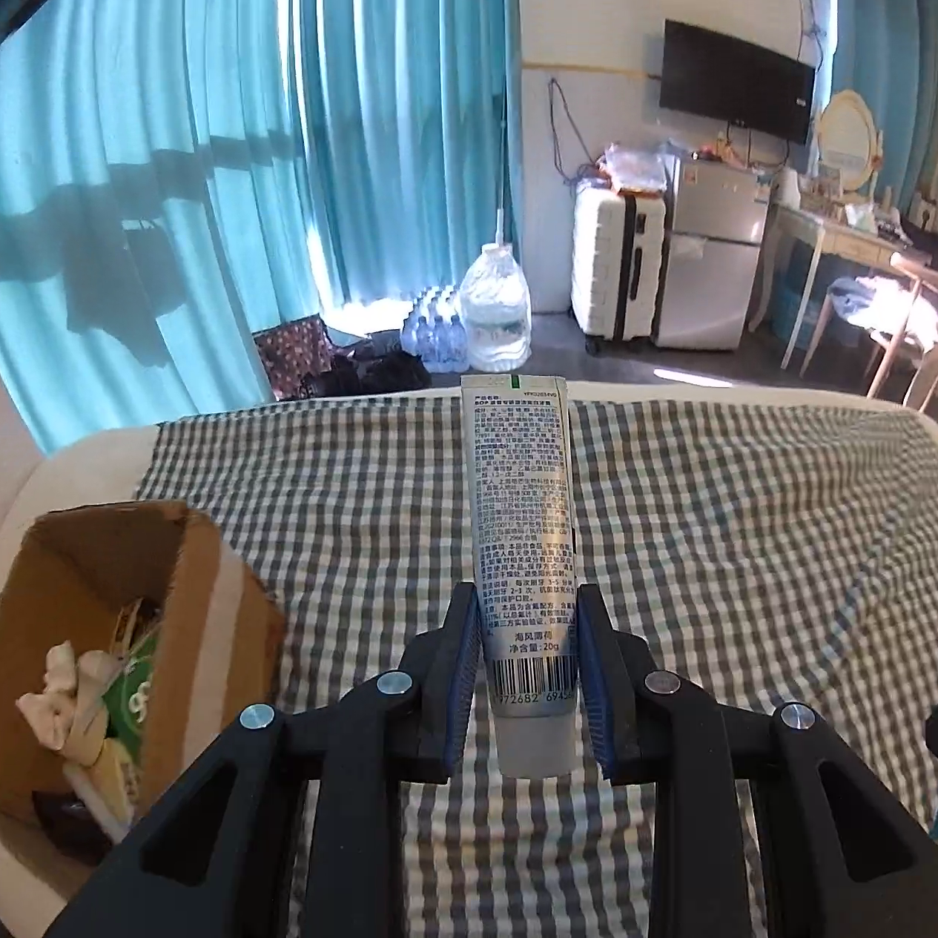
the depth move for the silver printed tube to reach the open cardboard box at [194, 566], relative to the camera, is farther
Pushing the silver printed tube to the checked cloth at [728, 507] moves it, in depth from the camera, farther
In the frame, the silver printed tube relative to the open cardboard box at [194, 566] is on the right.
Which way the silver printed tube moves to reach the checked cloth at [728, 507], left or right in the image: right.
